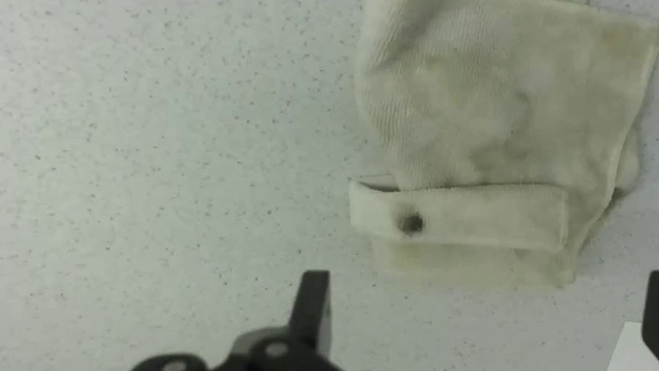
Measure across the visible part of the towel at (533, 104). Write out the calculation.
Physical size ≈ 15.6 cm
Endpoints: (356, 95), (641, 110)
Size in pixels = √((641 − 356)² + (110 − 95)²) = 285 px
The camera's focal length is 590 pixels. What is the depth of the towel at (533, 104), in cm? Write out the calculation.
Distance from the camera = focal length × physical size / size in pixels = 590 × 15.6 / 285 = 32.3 cm
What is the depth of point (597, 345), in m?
0.44
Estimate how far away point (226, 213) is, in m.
0.36
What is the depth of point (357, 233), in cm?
37.1
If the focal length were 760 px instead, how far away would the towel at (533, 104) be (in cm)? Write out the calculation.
Distance from the camera = focal length × physical size / size in pixels = 760 × 15.6 / 285 = 41.6 cm
